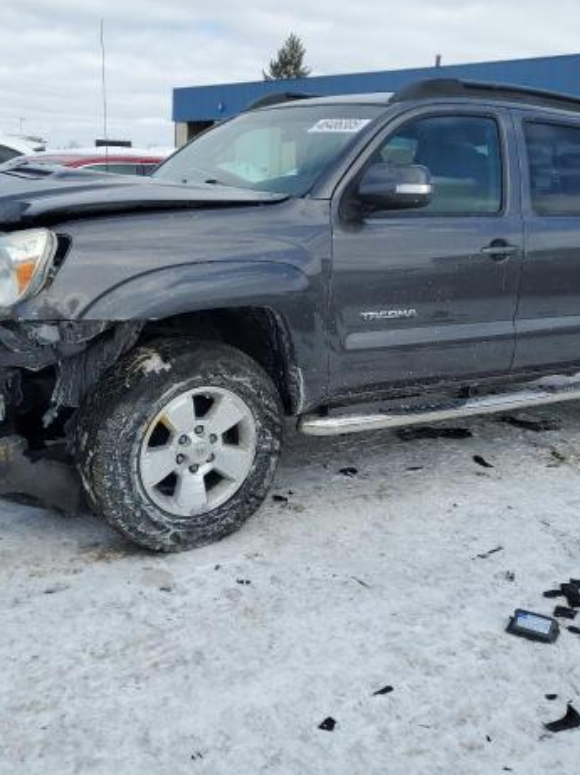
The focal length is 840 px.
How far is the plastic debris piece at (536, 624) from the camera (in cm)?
281.8
